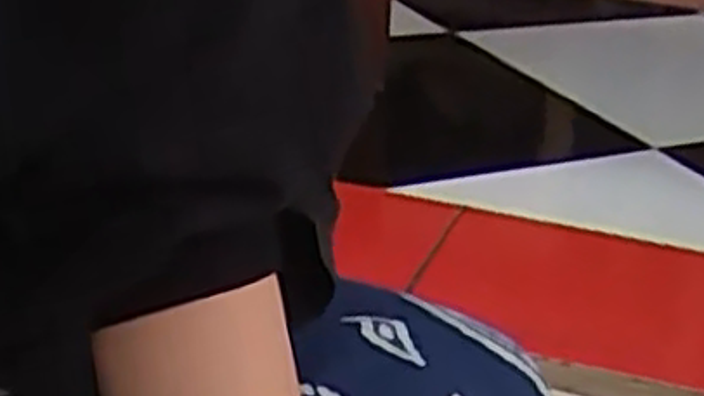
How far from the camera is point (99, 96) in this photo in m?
0.32

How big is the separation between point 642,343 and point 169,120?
1.44m

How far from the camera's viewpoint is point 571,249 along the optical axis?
183.6cm

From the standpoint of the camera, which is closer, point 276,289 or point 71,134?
point 71,134

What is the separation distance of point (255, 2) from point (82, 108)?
6.4 cm

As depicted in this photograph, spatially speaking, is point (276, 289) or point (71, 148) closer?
point (71, 148)

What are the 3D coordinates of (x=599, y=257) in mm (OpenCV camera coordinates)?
(401, 97, 1817)

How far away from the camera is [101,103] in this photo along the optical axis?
0.33 m

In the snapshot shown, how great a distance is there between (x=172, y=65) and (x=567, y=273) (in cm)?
156.6

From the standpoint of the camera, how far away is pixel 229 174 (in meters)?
0.35

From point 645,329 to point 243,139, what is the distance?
4.604 ft

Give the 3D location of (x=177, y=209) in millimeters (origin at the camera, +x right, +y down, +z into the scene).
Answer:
(-53, 4, 349)

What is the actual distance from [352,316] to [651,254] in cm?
127.7

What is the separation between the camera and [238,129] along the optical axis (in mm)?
355

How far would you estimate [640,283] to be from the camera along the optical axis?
1681mm

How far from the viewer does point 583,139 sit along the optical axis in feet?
5.22

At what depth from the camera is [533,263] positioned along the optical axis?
1.90 metres

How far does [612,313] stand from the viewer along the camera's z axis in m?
1.73

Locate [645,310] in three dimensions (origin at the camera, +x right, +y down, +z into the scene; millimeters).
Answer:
(440, 167, 1668)

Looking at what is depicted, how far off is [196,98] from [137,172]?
0.093 feet
